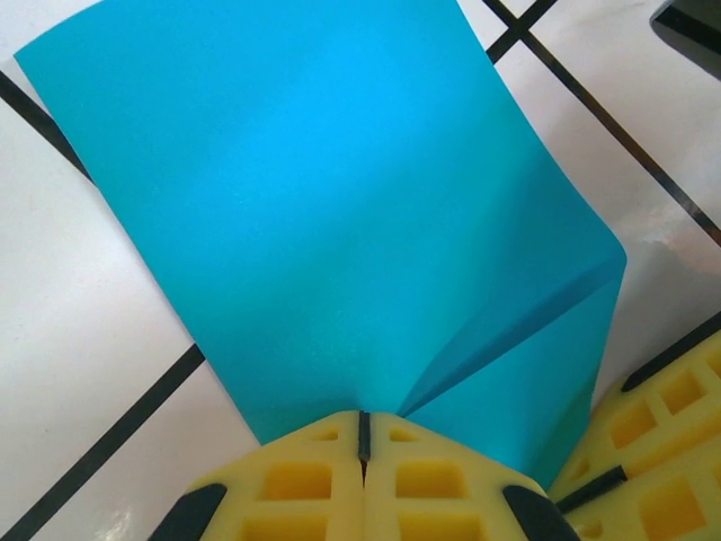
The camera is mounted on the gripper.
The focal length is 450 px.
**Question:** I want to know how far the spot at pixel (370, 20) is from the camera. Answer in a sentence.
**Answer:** It's about 0.107 metres away.

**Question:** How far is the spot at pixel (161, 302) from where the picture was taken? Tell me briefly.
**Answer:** About 0.092 metres.

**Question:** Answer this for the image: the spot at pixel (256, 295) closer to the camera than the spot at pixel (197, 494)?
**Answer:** No.

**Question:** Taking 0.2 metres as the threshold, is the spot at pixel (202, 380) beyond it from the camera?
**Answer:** No.

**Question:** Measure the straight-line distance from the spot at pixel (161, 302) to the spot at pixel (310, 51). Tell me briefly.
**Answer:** Approximately 0.066 metres.

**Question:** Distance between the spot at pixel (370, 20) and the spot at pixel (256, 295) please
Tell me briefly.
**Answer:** Roughly 0.071 metres in a straight line.

